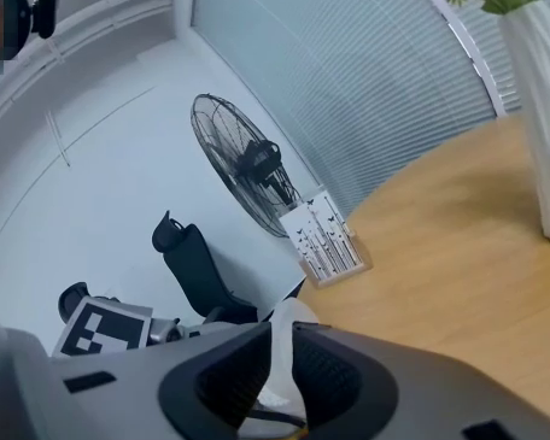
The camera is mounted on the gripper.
1. Estimate the camera's range to pixel 403,133. No need to be exact. Reply in plain English.
I'd estimate 0.6 metres.
2. Need depth of pixel 436,133 from the camera. No need to be exact. Reply in plain English.
It's roughly 0.5 metres from the lens.
3. Pixel 306,180 is how far from the camera? No need to be exact. Reply in plain English.
1.3 metres from the camera.
4. Could you work out the distance between pixel 436,133 and pixel 278,127? No need to be exact. Reply in plain English.
Just about 1.0 metres.
5. What's the camera depth reading for pixel 298,157? No need to be exact. Reply in plain English.
About 1.3 metres.
6. Estimate the distance that separates pixel 363,275 and pixel 298,157. No need to be exact. Reply in plain English.
That's roughly 1.2 metres.
7. Tell me how far into the scene pixel 278,127 sits, measured from the camera. No need to be exact. Reply in plain English.
Somewhere near 1.2 metres.
